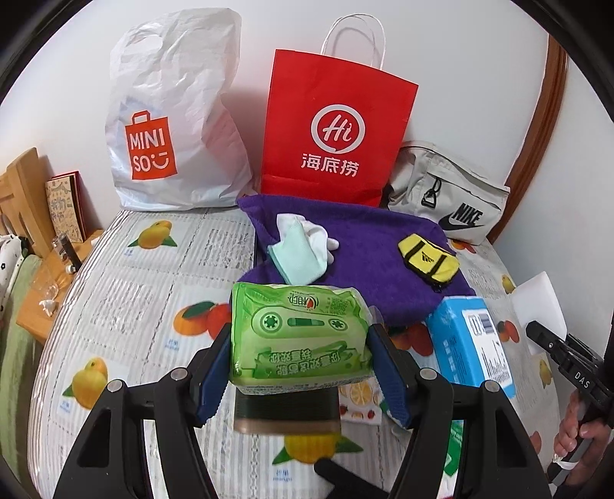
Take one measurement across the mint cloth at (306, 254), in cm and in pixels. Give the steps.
Physical size ≈ 7.1 cm
Edge pixels: (277, 243), (329, 263)
Size in the image = √((329 - 277)² + (263 - 243)²) = 56 px
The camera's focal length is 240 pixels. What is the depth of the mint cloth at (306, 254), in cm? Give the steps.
Distance = focal length × physical size / size in the image = 240 × 7.1 / 56 = 30.4 cm
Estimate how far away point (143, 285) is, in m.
0.25
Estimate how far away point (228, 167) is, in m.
0.33
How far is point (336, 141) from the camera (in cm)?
33.7
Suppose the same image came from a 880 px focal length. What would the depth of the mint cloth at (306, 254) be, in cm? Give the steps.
Distance = focal length × physical size / size in the image = 880 × 7.1 / 56 = 111.6 cm
